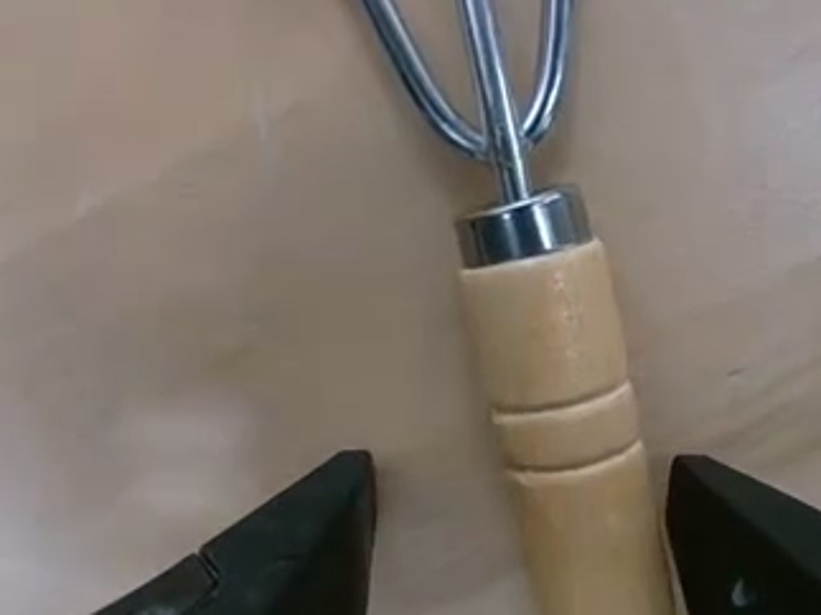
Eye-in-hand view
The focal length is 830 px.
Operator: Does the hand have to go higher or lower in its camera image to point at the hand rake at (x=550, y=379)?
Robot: up
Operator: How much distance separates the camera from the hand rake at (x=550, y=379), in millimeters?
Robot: 95
